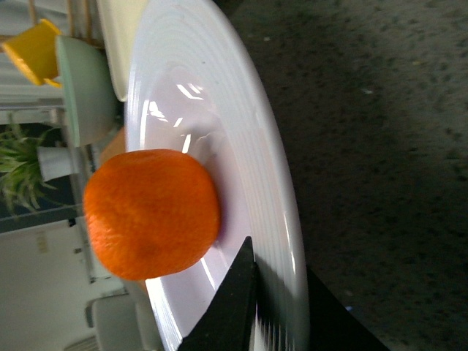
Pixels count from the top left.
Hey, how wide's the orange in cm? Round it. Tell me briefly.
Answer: A gripper closing on the orange needs an opening of about 6 centimeters.
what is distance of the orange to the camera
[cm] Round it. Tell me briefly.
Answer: The estimated depth of the orange from the camera is 13 centimeters.
